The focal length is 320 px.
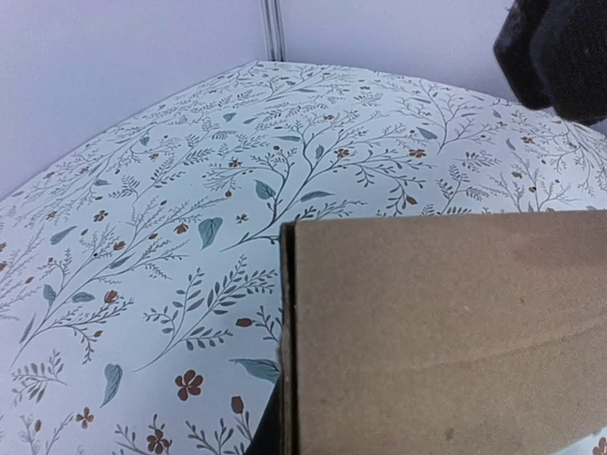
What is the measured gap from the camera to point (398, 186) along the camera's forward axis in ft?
0.86

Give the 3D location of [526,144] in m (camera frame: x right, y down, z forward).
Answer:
(0.266, -0.093, 0.310)

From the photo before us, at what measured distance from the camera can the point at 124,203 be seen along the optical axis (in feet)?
0.92

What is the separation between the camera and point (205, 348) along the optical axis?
16.6 centimetres

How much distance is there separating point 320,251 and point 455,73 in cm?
56.9

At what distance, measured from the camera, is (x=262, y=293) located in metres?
0.19

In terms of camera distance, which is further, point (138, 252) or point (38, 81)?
point (38, 81)

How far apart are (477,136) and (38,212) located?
51.5 cm

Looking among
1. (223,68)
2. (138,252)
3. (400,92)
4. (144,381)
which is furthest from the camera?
(223,68)

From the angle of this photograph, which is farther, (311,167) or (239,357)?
(311,167)

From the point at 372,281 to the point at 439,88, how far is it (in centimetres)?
49.8

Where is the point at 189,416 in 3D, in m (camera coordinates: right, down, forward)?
(-0.056, 0.097, 0.136)

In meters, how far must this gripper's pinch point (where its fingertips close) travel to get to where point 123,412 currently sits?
0.12

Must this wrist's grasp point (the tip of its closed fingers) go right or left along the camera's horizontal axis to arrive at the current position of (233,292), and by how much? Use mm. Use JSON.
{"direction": "left", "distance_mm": 42}

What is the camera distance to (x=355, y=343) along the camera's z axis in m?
0.05

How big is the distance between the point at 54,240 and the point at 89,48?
12.56 inches

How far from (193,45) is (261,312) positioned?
0.55 m

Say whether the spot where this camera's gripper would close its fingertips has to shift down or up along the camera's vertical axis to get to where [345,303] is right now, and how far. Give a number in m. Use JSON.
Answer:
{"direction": "up", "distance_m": 0.038}

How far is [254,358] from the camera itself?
0.525 ft

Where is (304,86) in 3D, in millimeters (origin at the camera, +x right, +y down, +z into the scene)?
(6, -215, 480)

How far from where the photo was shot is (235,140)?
0.35m

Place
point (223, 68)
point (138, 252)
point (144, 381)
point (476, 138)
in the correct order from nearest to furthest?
point (144, 381) → point (138, 252) → point (476, 138) → point (223, 68)

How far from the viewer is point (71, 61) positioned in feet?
1.16

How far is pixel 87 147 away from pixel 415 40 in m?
0.58

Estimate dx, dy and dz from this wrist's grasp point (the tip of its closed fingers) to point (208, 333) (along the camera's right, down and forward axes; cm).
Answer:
(-5.4, 1.1, 8.1)

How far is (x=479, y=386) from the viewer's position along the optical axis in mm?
43

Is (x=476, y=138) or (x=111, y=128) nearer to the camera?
(x=476, y=138)
